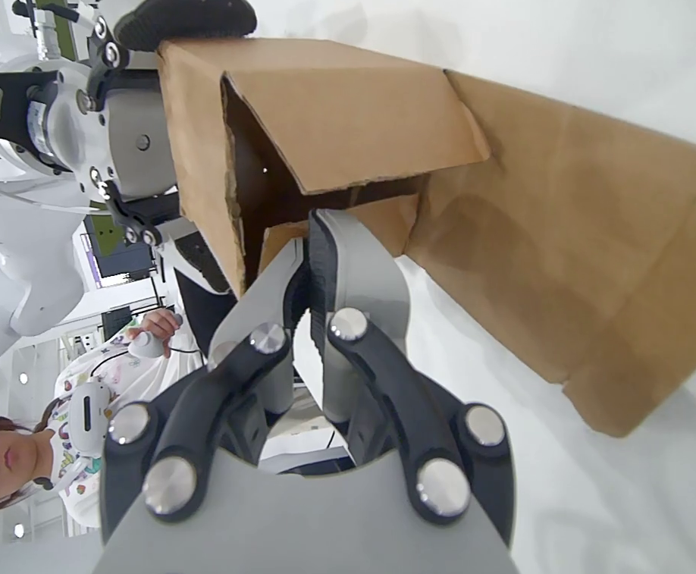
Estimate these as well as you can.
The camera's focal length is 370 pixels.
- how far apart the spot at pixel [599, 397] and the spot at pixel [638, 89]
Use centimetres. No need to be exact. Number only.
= 9
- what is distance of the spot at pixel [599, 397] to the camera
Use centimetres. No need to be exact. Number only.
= 12
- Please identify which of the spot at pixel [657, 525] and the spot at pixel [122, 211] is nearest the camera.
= spot at pixel [657, 525]
